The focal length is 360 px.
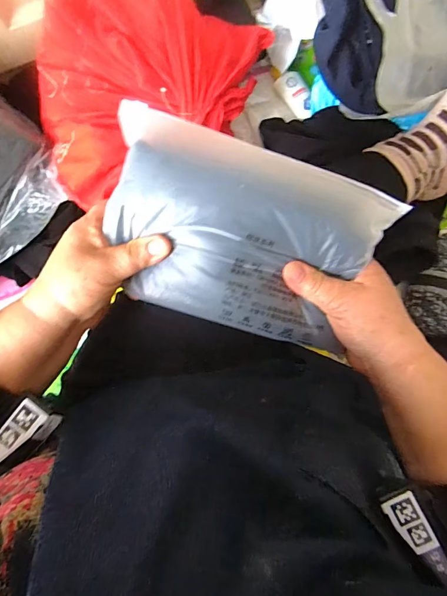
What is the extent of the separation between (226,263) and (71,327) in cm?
14.2

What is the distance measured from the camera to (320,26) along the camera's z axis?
0.473 m

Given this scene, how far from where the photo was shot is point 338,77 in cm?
47.1

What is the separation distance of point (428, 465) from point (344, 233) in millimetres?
186

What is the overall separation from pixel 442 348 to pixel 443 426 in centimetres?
33.2

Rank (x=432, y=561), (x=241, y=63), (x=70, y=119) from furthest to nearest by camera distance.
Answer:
(x=241, y=63)
(x=70, y=119)
(x=432, y=561)

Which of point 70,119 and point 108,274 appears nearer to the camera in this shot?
point 108,274

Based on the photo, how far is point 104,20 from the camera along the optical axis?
409 mm

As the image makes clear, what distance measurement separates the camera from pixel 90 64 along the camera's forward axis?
423 mm

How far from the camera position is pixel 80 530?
210mm

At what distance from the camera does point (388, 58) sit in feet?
1.408

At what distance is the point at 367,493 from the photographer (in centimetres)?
25.9

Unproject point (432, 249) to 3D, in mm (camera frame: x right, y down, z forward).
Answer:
(294, -68, 513)

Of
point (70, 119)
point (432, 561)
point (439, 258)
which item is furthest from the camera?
point (439, 258)

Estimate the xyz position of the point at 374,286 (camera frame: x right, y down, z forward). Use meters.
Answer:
(0.124, -0.009, 0.298)

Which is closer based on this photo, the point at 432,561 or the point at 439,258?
the point at 432,561

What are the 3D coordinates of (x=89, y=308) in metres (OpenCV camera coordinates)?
(-0.113, 0.009, 0.308)

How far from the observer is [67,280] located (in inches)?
11.51

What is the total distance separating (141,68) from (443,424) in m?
0.458

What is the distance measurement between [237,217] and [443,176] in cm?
39.1

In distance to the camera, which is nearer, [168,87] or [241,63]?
[168,87]

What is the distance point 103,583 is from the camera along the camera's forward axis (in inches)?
7.66

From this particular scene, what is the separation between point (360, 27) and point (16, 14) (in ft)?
1.380
